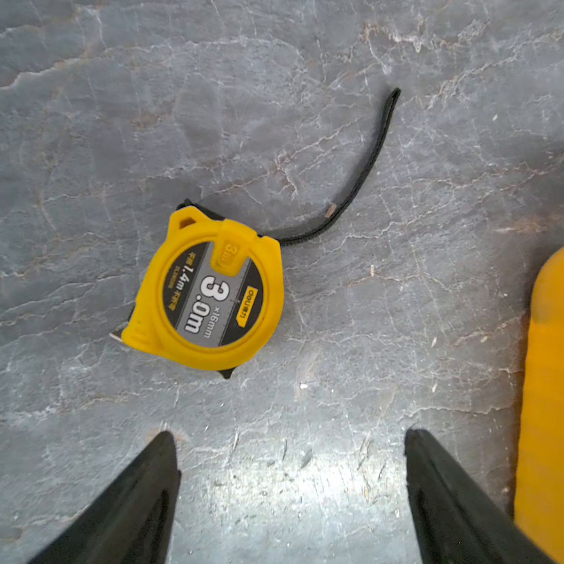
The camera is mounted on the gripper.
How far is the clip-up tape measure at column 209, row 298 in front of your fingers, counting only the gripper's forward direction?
4.8 centimeters ahead.

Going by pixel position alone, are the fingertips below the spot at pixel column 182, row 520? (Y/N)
N.

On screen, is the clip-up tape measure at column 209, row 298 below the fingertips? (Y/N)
N.

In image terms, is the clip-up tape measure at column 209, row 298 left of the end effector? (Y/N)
Y

